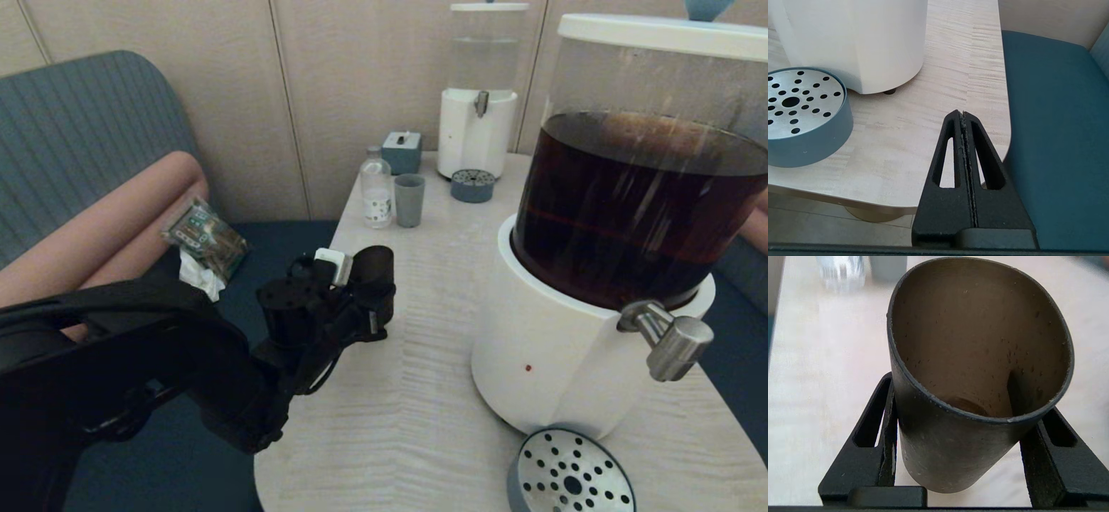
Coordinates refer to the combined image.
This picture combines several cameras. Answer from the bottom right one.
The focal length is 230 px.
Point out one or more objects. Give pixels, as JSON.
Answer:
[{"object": "cup", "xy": [954, 455]}]

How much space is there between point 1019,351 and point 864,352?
7.40 inches

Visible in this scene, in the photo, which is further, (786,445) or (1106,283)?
(1106,283)

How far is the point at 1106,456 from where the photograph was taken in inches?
7.85

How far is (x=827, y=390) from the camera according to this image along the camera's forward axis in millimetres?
223

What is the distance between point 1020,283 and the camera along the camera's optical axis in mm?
122

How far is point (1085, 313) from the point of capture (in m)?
0.375

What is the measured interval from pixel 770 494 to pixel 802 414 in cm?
6.8

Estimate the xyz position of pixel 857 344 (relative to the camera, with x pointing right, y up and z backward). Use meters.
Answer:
(-0.097, 0.048, -0.276)

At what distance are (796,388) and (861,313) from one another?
0.150 meters

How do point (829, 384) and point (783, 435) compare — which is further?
point (829, 384)

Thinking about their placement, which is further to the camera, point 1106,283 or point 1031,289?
point 1106,283

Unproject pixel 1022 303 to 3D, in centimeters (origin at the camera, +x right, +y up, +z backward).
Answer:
(4.5, 4.3, -12.5)

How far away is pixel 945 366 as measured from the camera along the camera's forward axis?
171 mm

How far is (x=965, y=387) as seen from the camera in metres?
0.183

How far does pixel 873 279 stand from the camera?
1.325ft

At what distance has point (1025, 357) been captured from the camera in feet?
0.426
